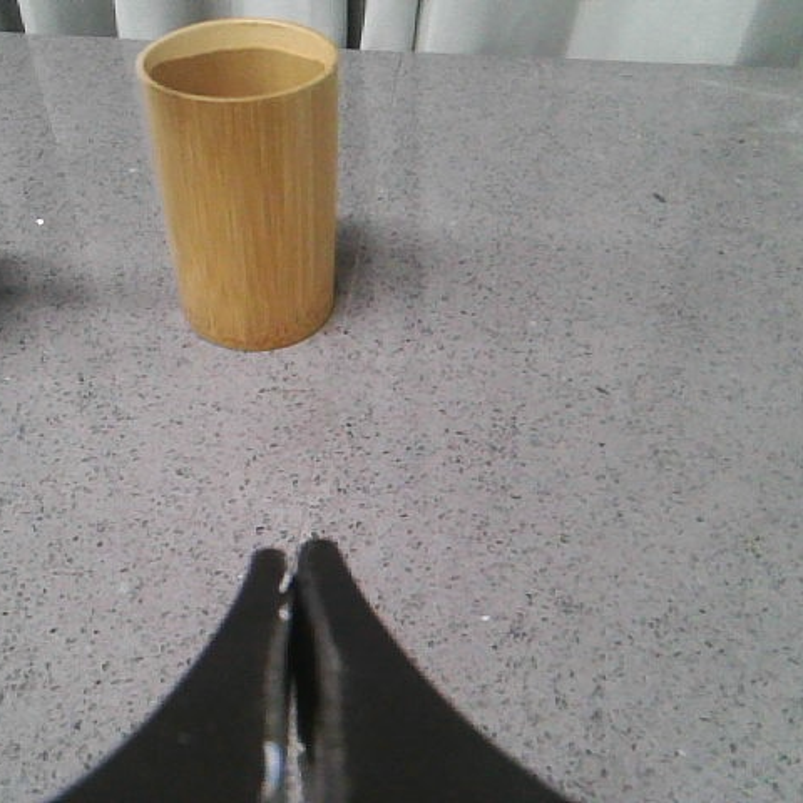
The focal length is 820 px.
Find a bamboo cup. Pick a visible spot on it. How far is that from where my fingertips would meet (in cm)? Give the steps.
Where the fingertips would meet: pixel (313, 608), depth ~ 11.7 cm
Bamboo cup: pixel (225, 109), depth ~ 30.7 cm
Ahead = object depth - fingertip depth = 30.7 - 11.7 = 19.0 cm
Right of the fingertips ~ -2.8 cm
Down from the fingertips ~ -13.3 cm
Distance = sqrt(ahead**2 + right**2 + down**2) = sqrt(19.0**2 + (-2.8)**2 + (-13.3)**2) = 23.4 cm
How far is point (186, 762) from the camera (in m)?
0.066
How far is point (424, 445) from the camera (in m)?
0.351
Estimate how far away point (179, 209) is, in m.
0.342
